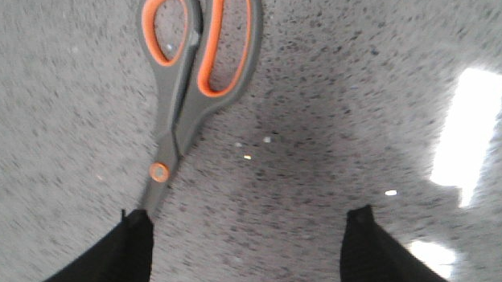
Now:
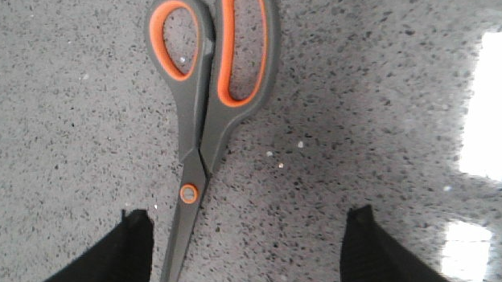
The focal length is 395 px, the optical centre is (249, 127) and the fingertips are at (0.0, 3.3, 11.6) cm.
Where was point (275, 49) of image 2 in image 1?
[255, 50]
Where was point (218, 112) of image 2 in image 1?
[195, 100]
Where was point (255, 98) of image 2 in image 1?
[231, 91]
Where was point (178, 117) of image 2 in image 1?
[157, 100]
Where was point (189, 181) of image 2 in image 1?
[160, 161]
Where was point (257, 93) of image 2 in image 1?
[233, 87]
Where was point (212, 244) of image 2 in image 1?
[176, 222]
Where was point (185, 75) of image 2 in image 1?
[169, 61]
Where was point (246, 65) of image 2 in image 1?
[227, 60]
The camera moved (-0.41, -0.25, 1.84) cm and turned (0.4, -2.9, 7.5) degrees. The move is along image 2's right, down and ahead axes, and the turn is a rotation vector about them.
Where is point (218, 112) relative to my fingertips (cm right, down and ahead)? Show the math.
In image 1: (195, 100)
Lens distortion: small
Without the rotation = (195, 100) rotated by (-0.4, 2.9, -7.5) degrees = (212, 109)
Parallax in x = 212 - 218 = -6 px, too small to triangulate
Depth ~ 21.0 cm
Right of the camera = (x - centre x) * depth / focal length = (218 - 249) * 21.0 / 395 = -1.6 cm
Down from the camera = (y - centre y) * depth / focal length = (112 - 127) * 21.0 / 395 = -0.8 cm
From the fingertips = (right, down, depth) - fingertips = (-1.6, -0.8, 21.0) - (0.0, 3.3, 11.6) = (-1.6, -4.1, 9.4) cm
If I closed now, would that point be between the fingertips? no
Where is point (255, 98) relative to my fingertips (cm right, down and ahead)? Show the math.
In image 1: (231, 91)
Lens distortion: small
Without the rotation = (231, 91) rotated by (-0.4, 2.9, -7.5) degrees = (247, 95)
Parallax in x = 247 - 255 = -8 px, too small to triangulate
Depth ~ 20.3 cm
Right of the camera = (x - centre x) * depth / focal length = (255 - 249) * 20.3 / 395 = 0.3 cm
Down from the camera = (y - centre y) * depth / focal length = (98 - 127) * 20.3 / 395 = -1.5 cm
From the fingertips = (right, down, depth) - fingertips = (0.3, -1.5, 20.3) - (0.0, 3.3, 11.6) = (0.3, -4.8, 8.7) cm
If I closed now, would that point be between the fingertips? no
